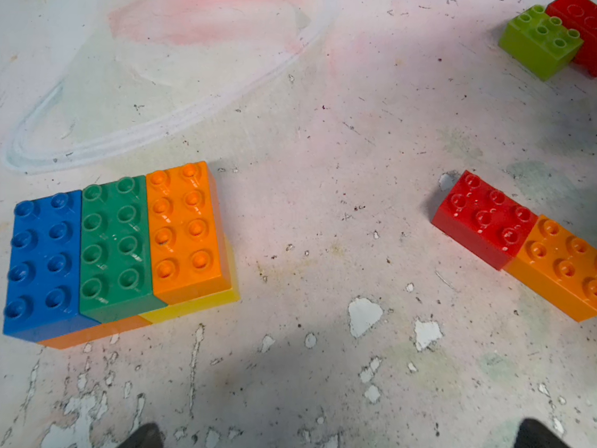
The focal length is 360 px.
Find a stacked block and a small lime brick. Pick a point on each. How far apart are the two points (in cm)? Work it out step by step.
Stacked block: at (115, 246), depth ≈ 17.3 cm
Small lime brick: at (542, 41), depth ≈ 26.0 cm
Difference in the image plane ≈ 28.9 cm
Depth difference = 26.0 - 17.3 = 8.7 cm
Distance = √(difference in the image plane² + depth difference²) = √(28.9² + 8.7²) = 30.2 cm
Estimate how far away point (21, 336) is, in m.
0.16
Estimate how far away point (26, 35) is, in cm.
28.6
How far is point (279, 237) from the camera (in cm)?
21.6
